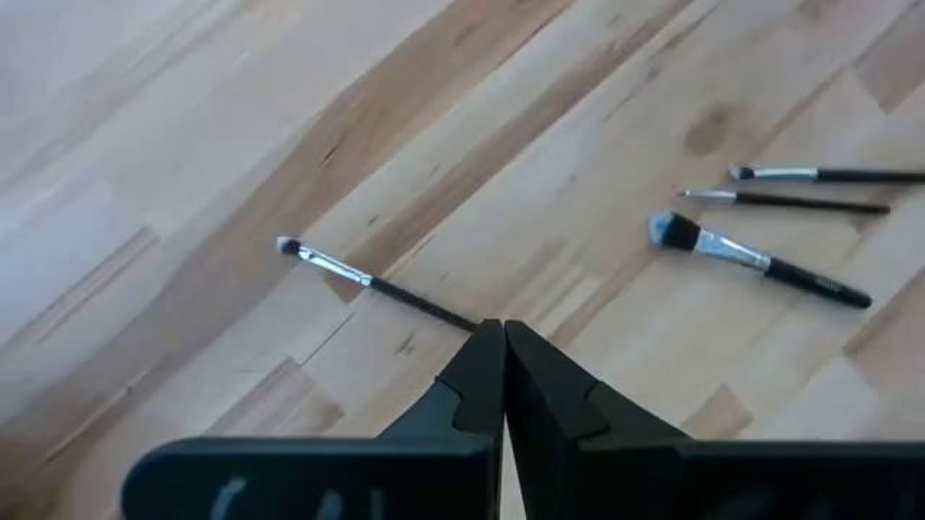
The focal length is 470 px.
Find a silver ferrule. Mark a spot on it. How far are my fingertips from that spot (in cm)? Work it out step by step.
Where the fingertips would meet: at (509, 346), depth ≈ 11.0 cm
Silver ferrule: at (714, 246), depth ≈ 26.9 cm
Ahead = object depth - fingertip depth = 26.9 - 11.0 = 15.9 cm
Right of the fingertips ≈ 13.4 cm
Down from the fingertips ≈ -2.9 cm
Distance = sqrt(ahead^2 + right^2 + down^2) = sqrt(15.9^2 + 13.4^2 + (-2.9)^2) = 21.0 cm
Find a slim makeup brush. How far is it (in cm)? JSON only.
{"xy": [737, 197], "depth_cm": 27.6}
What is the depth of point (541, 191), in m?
0.264
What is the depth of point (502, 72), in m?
0.260
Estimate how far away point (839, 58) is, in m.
0.283
